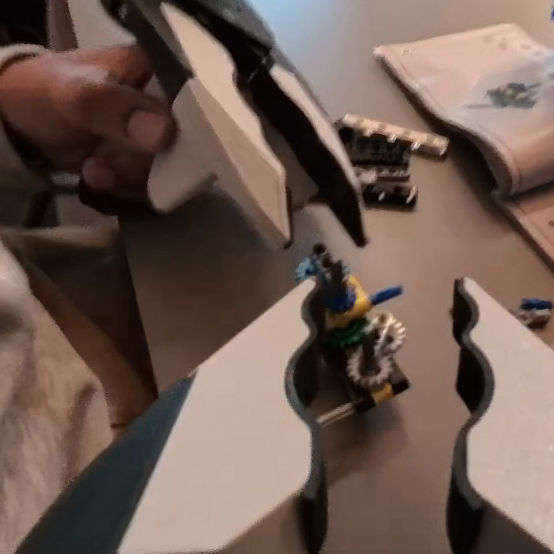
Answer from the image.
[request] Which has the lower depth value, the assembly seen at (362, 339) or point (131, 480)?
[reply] point (131, 480)
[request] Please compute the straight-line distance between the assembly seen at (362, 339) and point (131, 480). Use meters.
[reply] ~0.116 m
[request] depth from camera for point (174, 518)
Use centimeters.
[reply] ~7.0 cm
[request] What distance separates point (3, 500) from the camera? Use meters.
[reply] ~0.169 m
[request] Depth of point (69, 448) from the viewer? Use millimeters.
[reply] ~199 mm
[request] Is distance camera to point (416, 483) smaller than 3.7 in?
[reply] no
